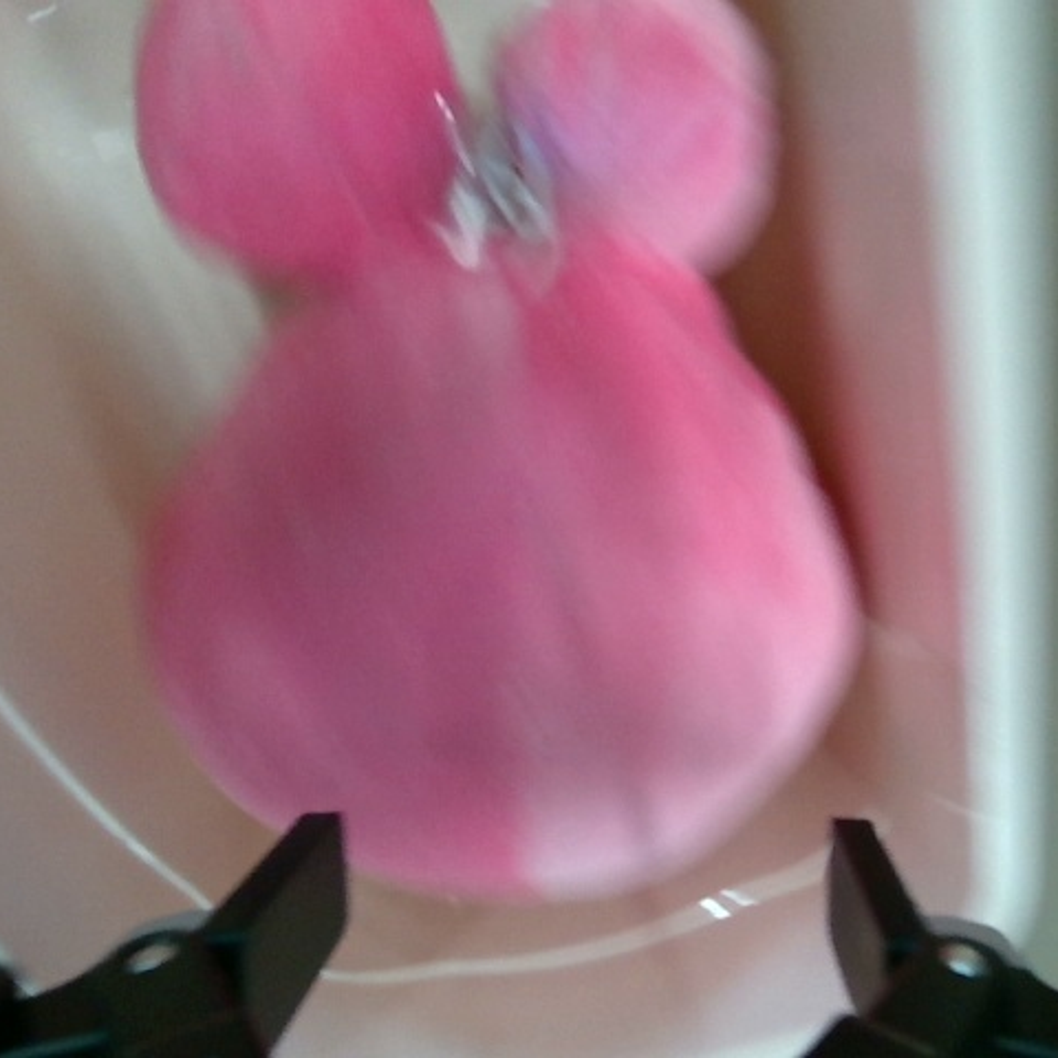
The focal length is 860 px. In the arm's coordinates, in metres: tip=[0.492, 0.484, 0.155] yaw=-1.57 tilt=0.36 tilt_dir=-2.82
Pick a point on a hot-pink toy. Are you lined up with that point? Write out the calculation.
Hot-pink toy: at (499, 594)
Spot straight below the gripper: (582, 691)
Gap right in the picture ≈ -0.018 m
Gap up in the picture ≈ 0.025 m
Picture right, in the arm's axes = (cos(yaw), sin(yaw)) = (cos(-1.57), sin(-1.57)) = (0.001, -1.000)
Picture up, in the arm's axes = (-sin(yaw), cos(yaw)) = (1.000, 0.001)
Move = gap right × picture right + gap up × picture up = -0.018 × (0.001, -1.000) + 0.025 × (1.000, 0.001) = (0.025, 0.018) m
New position = tip + move = (0.492, 0.484) + (0.025, 0.018) = (0.517, 0.502) m
Distance to move = √(0.025² + 0.018²) = 0.031 m
Lined up (within 0.02 m)? 0.031 ≥ 0.02, so no
